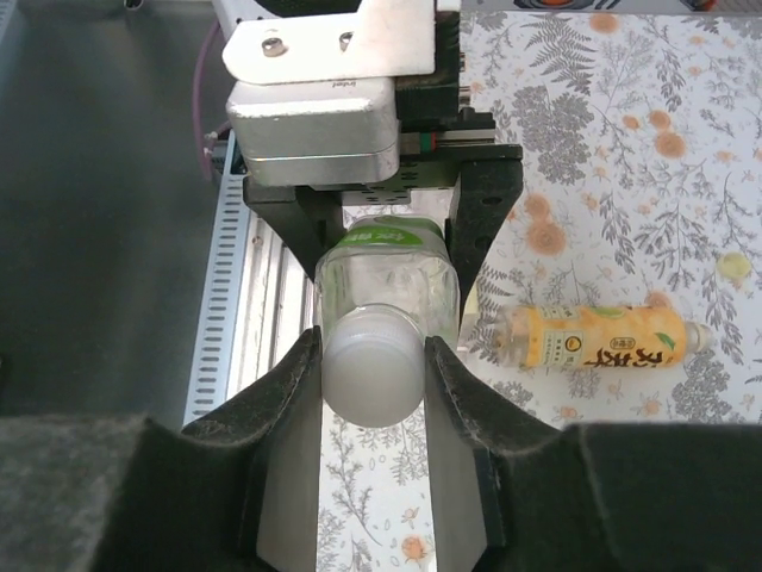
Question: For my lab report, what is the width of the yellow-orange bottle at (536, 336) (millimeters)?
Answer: Roughly 57 mm.

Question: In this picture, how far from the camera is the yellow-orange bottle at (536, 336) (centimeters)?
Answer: 44.2 cm.

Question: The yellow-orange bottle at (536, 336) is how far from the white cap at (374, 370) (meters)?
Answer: That's roughly 0.343 m.

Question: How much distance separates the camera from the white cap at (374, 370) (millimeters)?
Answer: About 133 mm from the camera.

